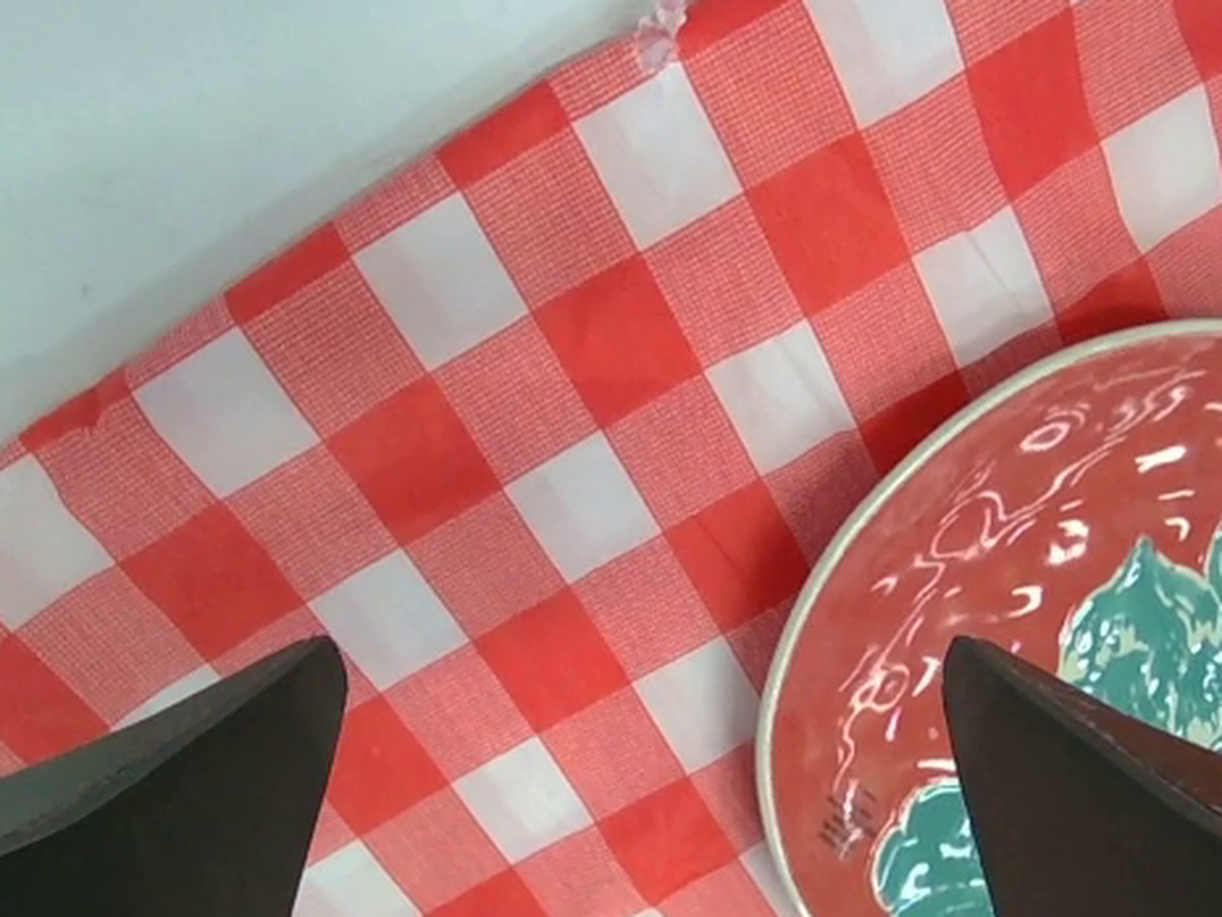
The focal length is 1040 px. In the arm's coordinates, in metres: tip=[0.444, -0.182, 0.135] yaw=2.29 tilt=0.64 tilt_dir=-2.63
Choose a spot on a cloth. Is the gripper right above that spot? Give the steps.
Cloth: at (529, 434)
Where the gripper would land: (575, 493)
Gap right in the image ≈ -0.011 m
Gap up in the image ≈ 0.015 m
Image right, in the arm's axes = (cos(yaw), sin(yaw)) = (cos(2.29), sin(2.29)) = (-0.659, 0.752)
Image up, in the arm's axes = (-sin(yaw), cos(yaw)) = (-0.752, -0.659)
Move = gap right × image right + gap up × image up = -0.011 × (-0.659, 0.752) + 0.015 × (-0.752, -0.659) = (-0.004, -0.018) m
Target = tip + move = (0.444, -0.182) + (-0.004, -0.018) = (0.440, -0.200) m
Distance to move = √((-0.004)² + (-0.018)²) = 0.018 m
Lined up (within 0.02 m)? 0.018 < 0.02, so yes
